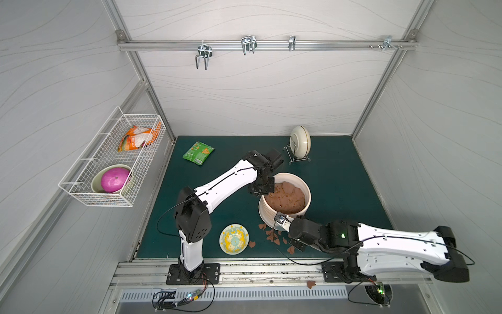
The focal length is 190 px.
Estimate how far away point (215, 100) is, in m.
1.075
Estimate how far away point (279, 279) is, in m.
0.743
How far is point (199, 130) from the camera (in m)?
1.224
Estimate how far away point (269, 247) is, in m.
0.820
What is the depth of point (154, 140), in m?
0.739
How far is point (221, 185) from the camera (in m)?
0.504
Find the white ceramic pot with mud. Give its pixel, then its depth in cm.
(291, 196), 84.6 cm
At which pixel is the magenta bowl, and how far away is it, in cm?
(113, 180), 57.9 cm
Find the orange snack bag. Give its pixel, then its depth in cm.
(138, 137), 73.0 cm
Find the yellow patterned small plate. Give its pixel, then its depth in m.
(234, 238), 0.827 m
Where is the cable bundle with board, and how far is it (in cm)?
(206, 293), 71.2 cm
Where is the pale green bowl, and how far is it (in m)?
(96, 186), 0.584 m
